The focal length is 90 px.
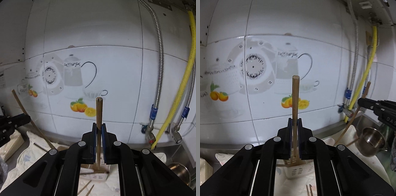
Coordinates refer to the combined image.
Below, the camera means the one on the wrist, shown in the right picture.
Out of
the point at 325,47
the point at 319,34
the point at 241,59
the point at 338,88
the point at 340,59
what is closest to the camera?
the point at 241,59

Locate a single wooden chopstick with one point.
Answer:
(295, 96)

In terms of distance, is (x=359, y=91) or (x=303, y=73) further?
(x=359, y=91)

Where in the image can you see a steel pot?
(372,141)

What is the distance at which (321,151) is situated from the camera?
0.06 metres

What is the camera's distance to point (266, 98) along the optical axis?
261 mm

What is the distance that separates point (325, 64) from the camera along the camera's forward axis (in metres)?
0.29

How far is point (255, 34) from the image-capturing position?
0.588ft

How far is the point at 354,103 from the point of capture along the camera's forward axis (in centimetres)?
42.1

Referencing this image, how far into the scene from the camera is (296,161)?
22.0cm

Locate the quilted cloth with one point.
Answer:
(294, 187)

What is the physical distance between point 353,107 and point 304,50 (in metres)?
0.42

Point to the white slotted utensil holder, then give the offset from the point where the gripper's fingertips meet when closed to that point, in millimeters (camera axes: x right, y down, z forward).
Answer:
(298, 170), offset (10, 200, 101)

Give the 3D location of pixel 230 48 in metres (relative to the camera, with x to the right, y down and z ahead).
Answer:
(-0.173, -0.127, 0.165)

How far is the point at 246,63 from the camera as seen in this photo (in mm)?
200

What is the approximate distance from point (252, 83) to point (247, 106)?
6.9 cm

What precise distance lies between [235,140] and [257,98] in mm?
198

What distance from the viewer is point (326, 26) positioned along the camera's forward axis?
0.24 meters

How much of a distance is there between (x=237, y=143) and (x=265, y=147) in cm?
33.0

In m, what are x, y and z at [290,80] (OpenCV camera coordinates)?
(-0.021, -0.050, 0.270)

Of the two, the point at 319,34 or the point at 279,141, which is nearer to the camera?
the point at 279,141
